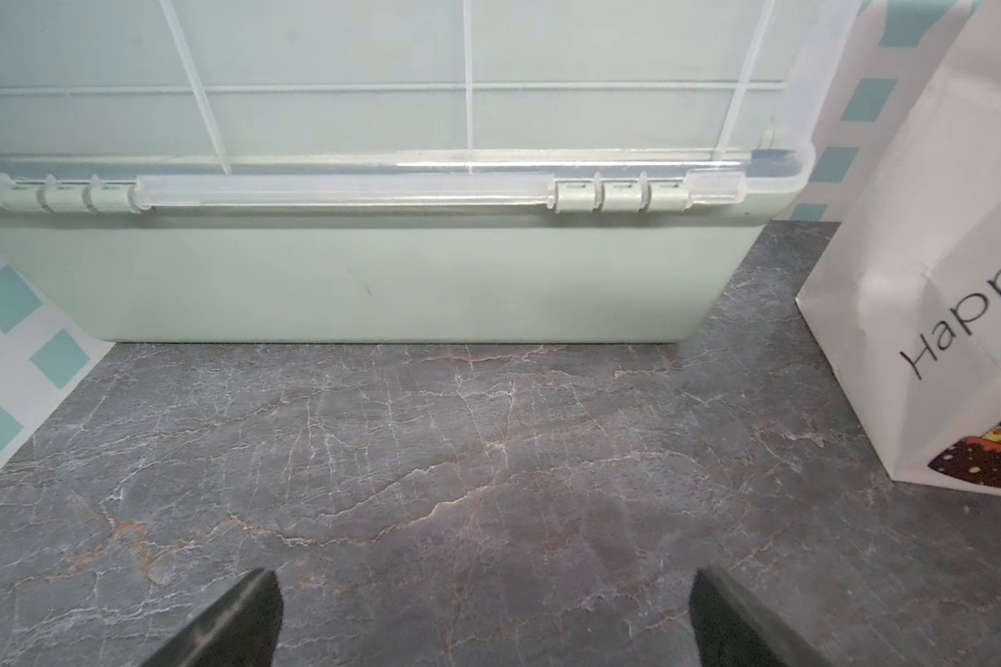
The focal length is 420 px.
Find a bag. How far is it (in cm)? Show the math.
Position in the image: (933, 298)
Endpoints: (932, 78), (932, 484)
Size in the image = 484 - 78 = 406 px
Real size ≈ 19.1 cm
Depth = focal length * real size / size in the image = 420 * 19.1 / 406 = 19.8 cm
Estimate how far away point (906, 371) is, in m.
0.204
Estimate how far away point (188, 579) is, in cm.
17.5
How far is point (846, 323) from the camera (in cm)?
24.7
